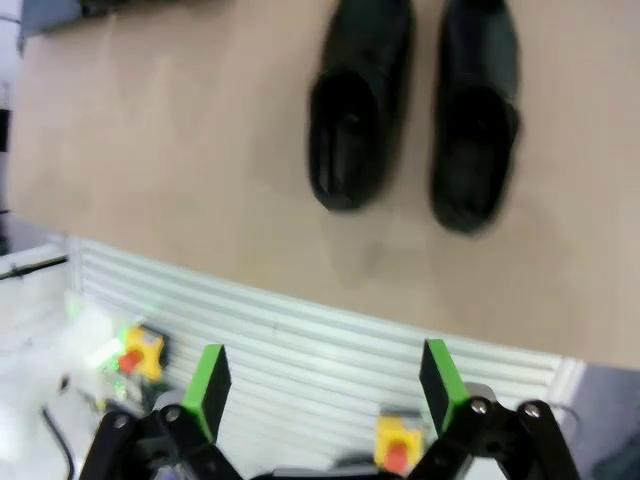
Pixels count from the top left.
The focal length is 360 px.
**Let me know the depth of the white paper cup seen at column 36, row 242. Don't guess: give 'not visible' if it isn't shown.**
not visible

